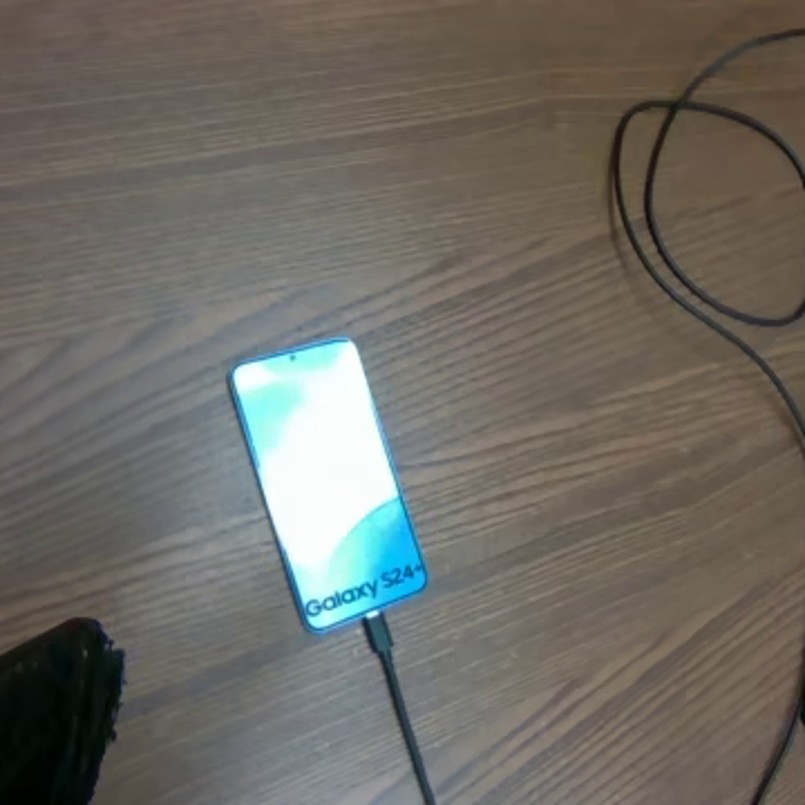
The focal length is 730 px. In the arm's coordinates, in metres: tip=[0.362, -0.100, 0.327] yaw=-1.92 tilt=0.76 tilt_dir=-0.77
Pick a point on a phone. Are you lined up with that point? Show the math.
Phone: at (320, 450)
Spot straight below the gripper: (248, 587)
Offset right in the image ≈ 0.034 m
Offset up in the image ≈ 0.077 m
Image right, in the arm's axes = (cos(yaw), sin(yaw)) = (cos(-1.92), sin(-1.92)) = (-0.342, -0.940)
Image up, in the arm's axes = (-sin(yaw), cos(yaw)) = (0.940, -0.342)
Move = offset right × image right + offset up × image up = 0.034 × (-0.342, -0.940) + 0.077 × (0.940, -0.342) = (0.061, -0.058) m
Target = tip + move = (0.362, -0.100) + (0.061, -0.058) = (0.423, -0.158) m
Length of the move = √(0.061² + (-0.058)²) = 0.084 m
Lined up (within 0.02 m)? 0.084 ≥ 0.02, so no
